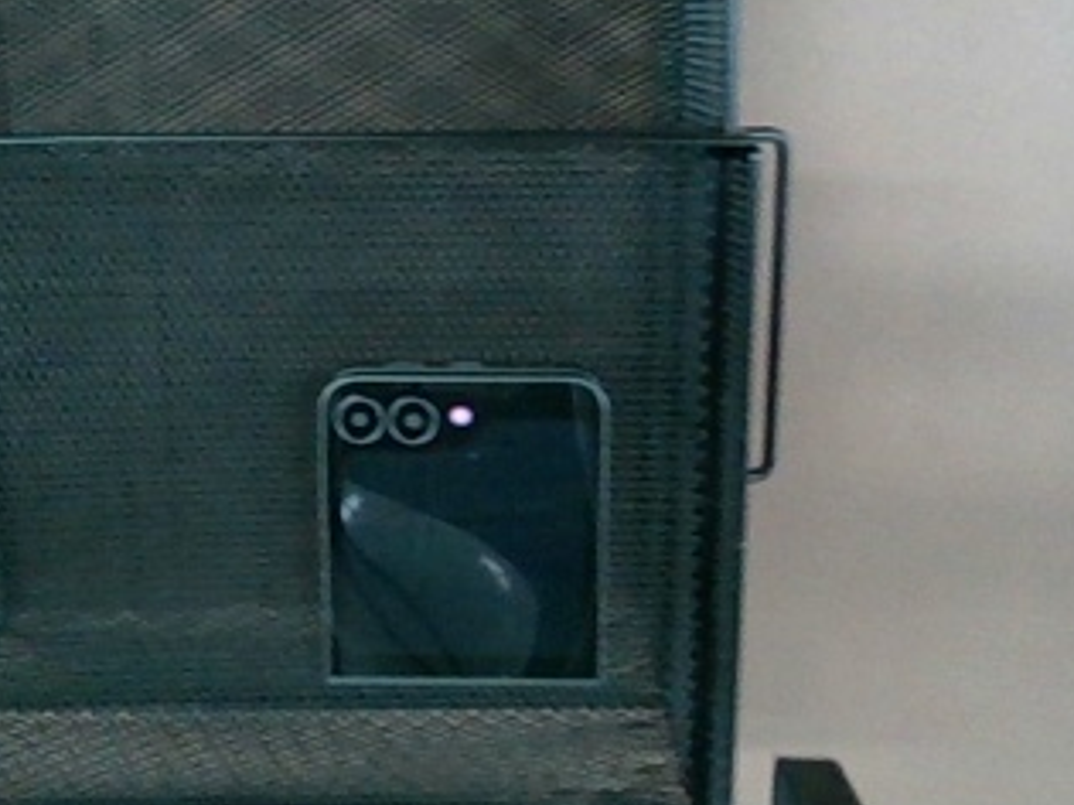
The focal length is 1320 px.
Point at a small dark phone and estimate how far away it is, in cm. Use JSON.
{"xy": [461, 475], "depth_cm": 32.8}
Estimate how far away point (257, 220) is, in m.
0.45
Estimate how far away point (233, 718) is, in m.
0.42
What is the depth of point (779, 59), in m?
0.45
